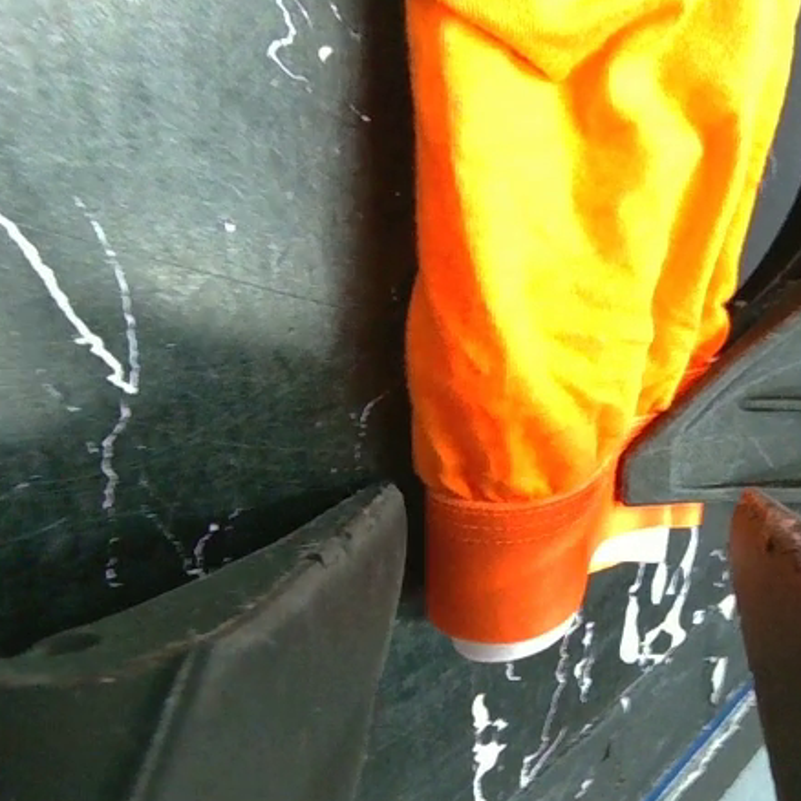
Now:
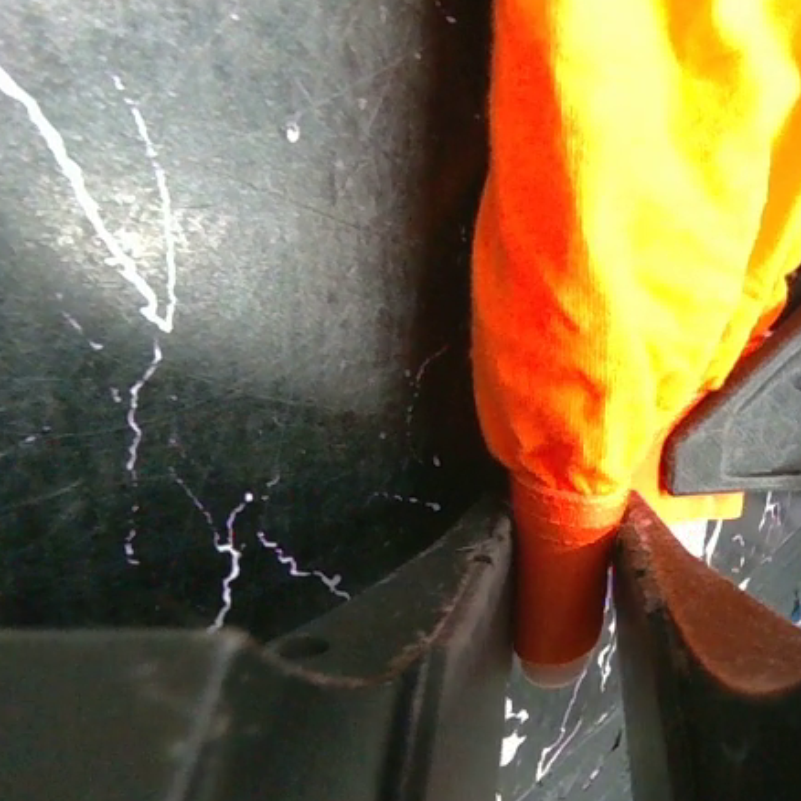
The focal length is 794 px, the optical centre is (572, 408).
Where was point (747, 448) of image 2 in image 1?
[695, 463]
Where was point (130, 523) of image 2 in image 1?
[109, 552]
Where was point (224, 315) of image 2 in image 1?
[180, 377]
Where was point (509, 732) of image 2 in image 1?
[486, 740]
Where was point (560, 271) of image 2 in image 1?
[466, 327]
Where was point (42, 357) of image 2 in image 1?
[30, 419]
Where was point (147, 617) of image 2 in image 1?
hidden
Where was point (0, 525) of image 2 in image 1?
[0, 556]
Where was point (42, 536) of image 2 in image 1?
[35, 564]
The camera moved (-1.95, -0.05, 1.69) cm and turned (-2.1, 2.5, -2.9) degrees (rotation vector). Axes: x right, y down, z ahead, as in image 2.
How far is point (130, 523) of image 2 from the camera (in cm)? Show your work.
In image 1: (109, 552)
Lens distortion: small
Corrected for the turn = (109, 552) rotated by (2.1, -2.5, 2.9) degrees = (58, 501)
Disparity in x = 58 − 130 = -72 px
Pixels from centre = 58 − 572 = -514 px
Depth = (focal length × move right − pixels from centre × move ahead) ÷ disparity = (794 × (-1.95) − (-514) × 1.69) ÷ (-72) = (-1548.3 − (-868.66)) ÷ (-72) = -679.64 ÷ (-72) = 9.4 cm
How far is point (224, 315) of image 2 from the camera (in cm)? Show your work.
In image 1: (180, 377)
Lens distortion: small
Corrected for the turn = (180, 377) rotated by (2.1, -2.5, 2.9) degrees = (138, 326)
Disparity in x = 138 − 224 = -86 px
Pixels from centre = 138 − 572 = -434 px
Depth = (focal length × move right − pixels from centre × move ahead) ÷ disparity = (794 × (-1.95) − (-434) × 1.69) ÷ (-86) = (-1548.3 − (-733.46)) ÷ (-86) = -814.84 ÷ (-86) = 9.5 cm
